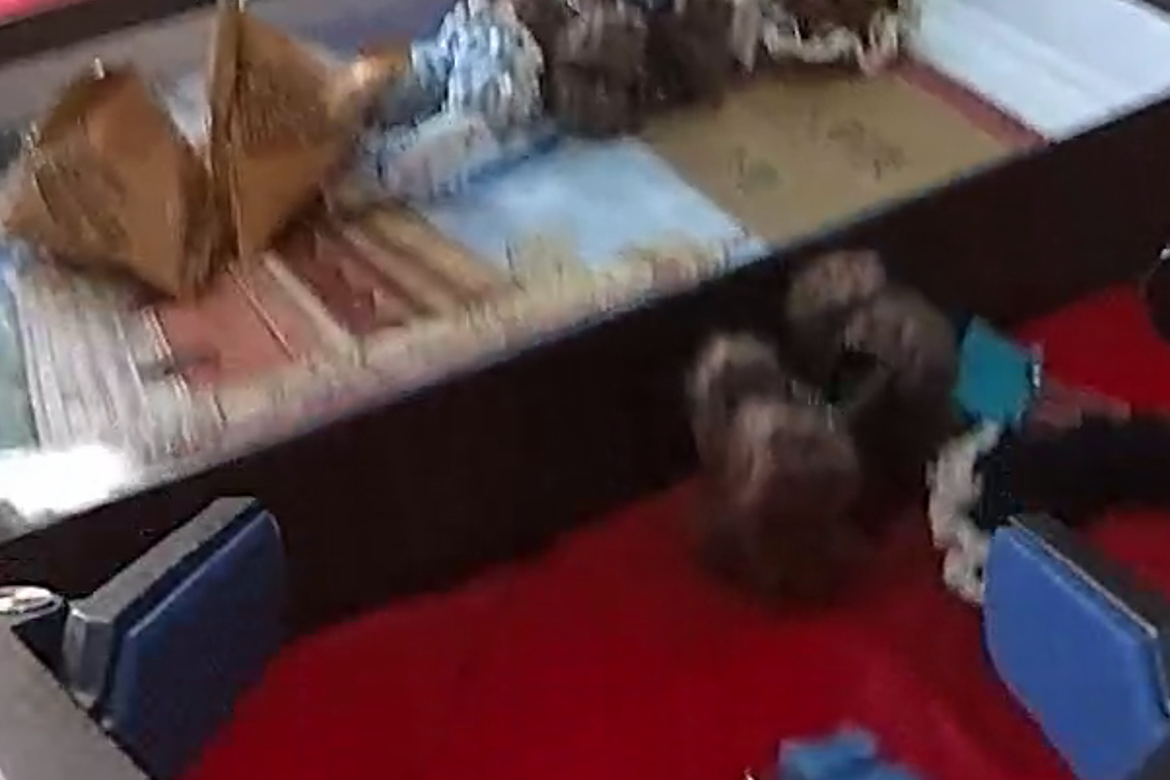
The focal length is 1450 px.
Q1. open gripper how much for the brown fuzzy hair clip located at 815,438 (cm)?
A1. 5.4

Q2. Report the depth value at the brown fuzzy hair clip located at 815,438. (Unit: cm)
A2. 21.2

